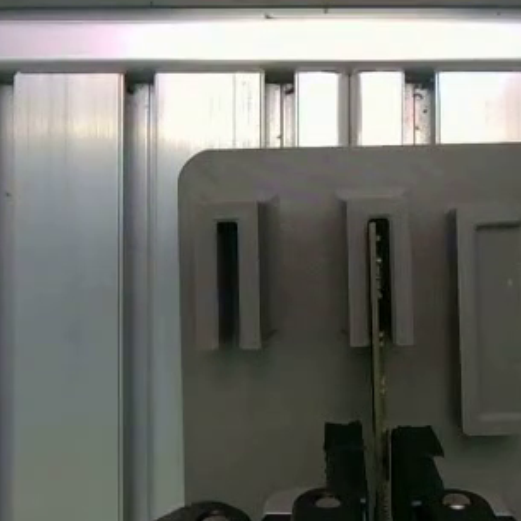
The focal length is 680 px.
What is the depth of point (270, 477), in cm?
18.1
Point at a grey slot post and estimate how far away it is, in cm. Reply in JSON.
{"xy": [359, 274], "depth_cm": 16.6}
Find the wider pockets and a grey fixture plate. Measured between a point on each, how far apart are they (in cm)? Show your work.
Wider pockets: pixel (492, 316), depth ≈ 17.4 cm
Grey fixture plate: pixel (303, 400), depth ≈ 18.2 cm
Difference across the image ≈ 5.5 cm
Depth difference = 18.2 - 17.4 = 0.8 cm
Distance = √(difference across the image² + depth difference²) = √(5.5² + 0.8²) = 5.6 cm
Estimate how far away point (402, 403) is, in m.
0.182
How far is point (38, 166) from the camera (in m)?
0.190
